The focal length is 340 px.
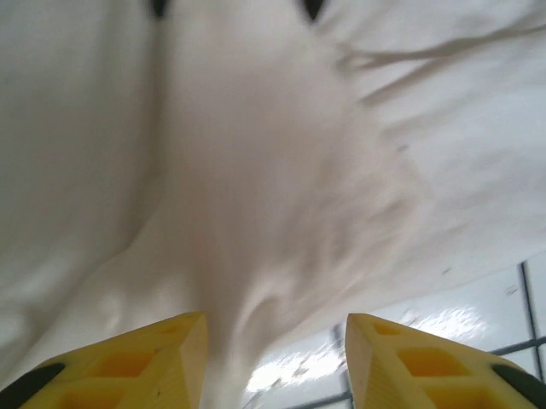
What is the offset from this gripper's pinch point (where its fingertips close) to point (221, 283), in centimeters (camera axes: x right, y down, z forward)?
(-2.3, 0.0, 5.5)

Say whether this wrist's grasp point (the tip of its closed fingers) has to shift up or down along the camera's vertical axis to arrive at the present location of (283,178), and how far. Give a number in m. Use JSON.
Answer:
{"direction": "up", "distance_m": 0.047}

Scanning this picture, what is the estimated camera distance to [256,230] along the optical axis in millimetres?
152

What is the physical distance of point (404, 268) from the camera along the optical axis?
0.160 meters

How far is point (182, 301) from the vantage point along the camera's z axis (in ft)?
0.488

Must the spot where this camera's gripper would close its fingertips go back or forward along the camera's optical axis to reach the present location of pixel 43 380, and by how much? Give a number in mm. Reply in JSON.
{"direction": "back", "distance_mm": 35}

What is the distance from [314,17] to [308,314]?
0.443ft

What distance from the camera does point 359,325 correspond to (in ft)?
0.270

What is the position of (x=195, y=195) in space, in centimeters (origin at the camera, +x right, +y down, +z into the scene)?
(-3.3, -0.5, 14.8)

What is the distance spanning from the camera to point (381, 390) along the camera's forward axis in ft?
0.220

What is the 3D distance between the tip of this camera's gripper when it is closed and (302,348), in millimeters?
72

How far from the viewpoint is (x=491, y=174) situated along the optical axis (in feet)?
0.533

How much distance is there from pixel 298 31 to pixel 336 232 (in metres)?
0.092

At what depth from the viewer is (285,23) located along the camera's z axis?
0.149 meters

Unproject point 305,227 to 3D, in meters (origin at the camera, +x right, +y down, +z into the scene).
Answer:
(0.016, 0.009, 0.154)

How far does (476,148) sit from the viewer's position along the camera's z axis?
0.529 feet

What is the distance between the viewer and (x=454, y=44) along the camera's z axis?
0.158 metres

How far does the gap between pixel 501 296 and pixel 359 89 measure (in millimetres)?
123

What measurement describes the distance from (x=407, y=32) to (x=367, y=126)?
48 millimetres

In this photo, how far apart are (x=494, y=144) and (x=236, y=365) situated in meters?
0.161

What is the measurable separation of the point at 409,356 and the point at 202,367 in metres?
0.052

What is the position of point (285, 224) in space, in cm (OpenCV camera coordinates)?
(0.6, 0.8, 15.3)
